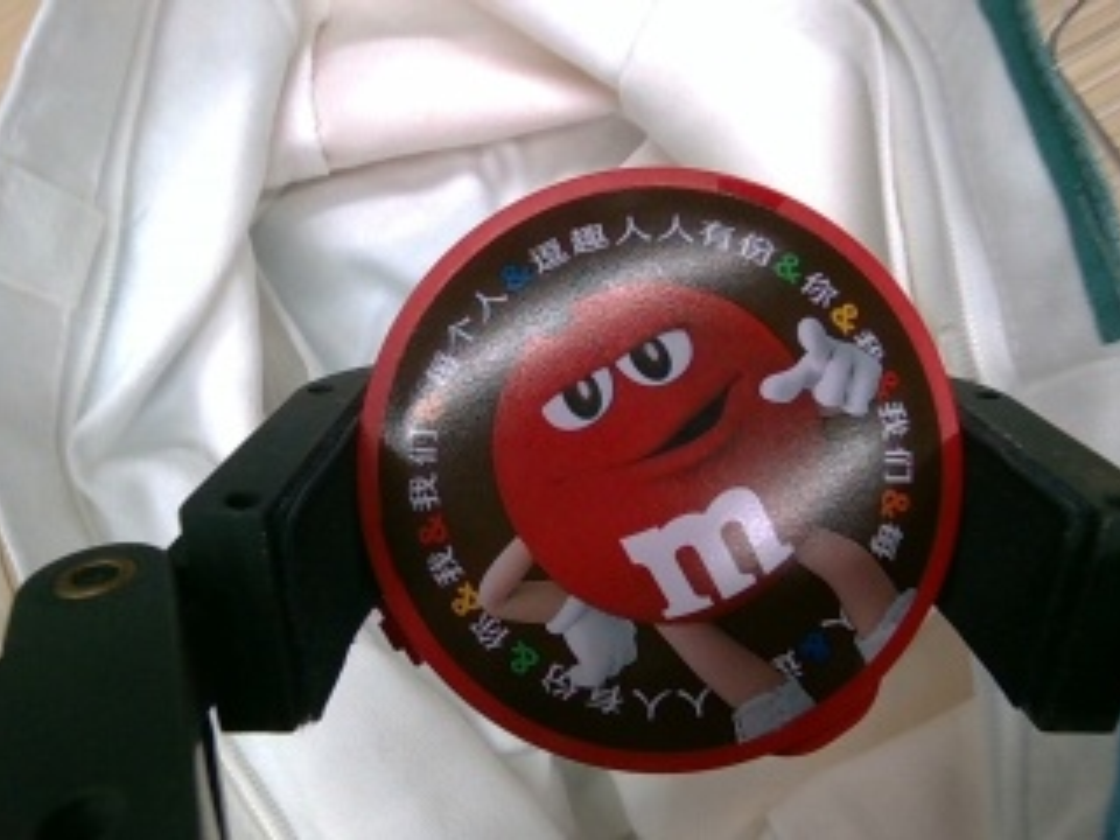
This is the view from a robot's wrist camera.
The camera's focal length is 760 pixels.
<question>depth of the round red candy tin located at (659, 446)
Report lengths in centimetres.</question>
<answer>~8 cm</answer>
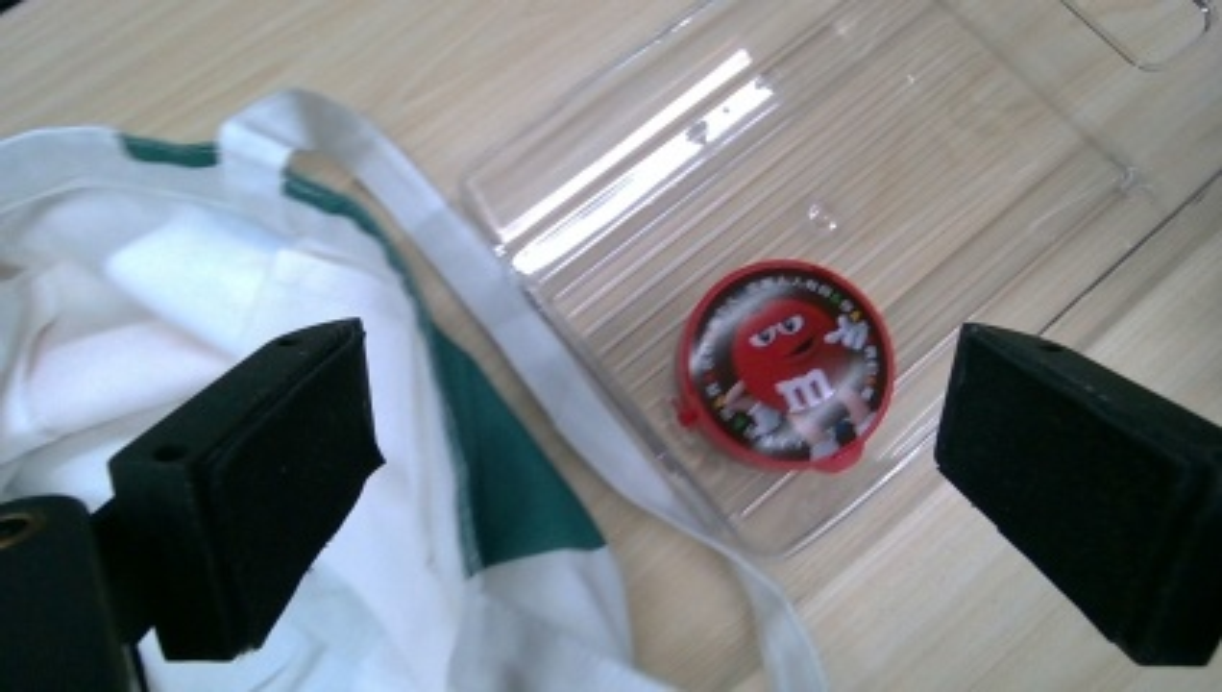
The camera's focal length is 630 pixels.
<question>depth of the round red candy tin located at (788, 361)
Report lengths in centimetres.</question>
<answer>~19 cm</answer>
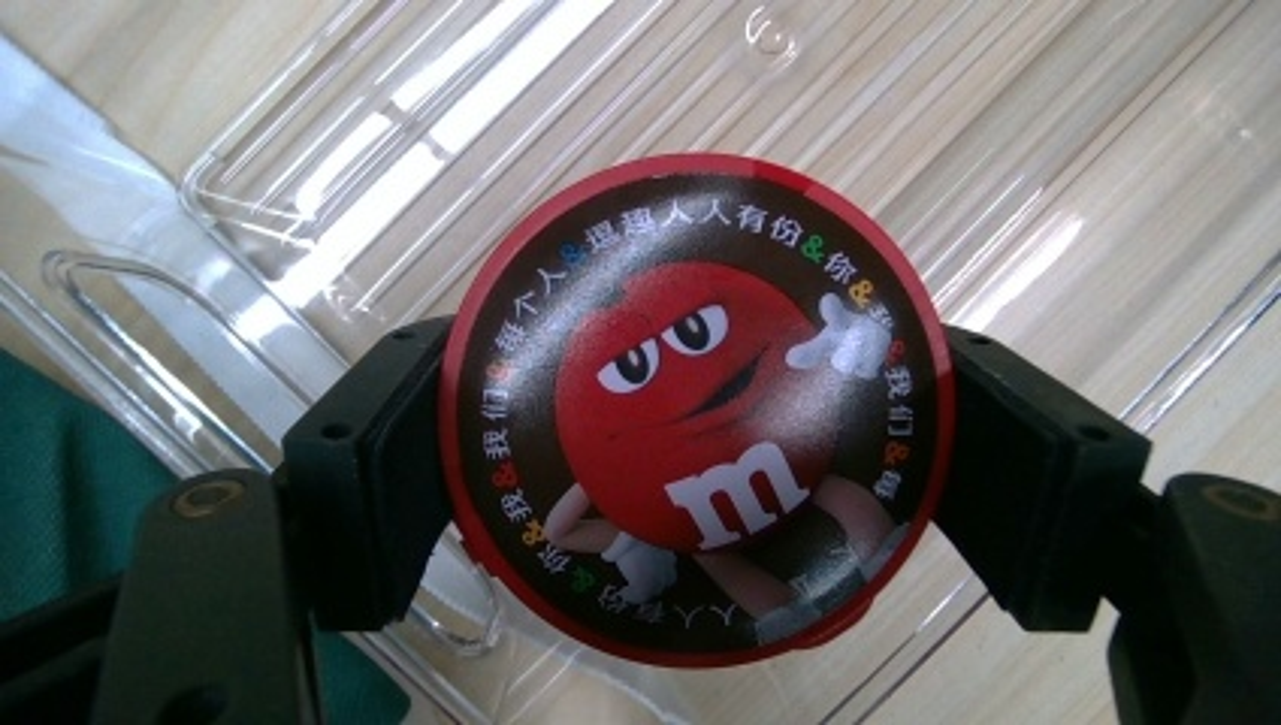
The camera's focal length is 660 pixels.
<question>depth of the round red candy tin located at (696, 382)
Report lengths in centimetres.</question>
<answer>~8 cm</answer>
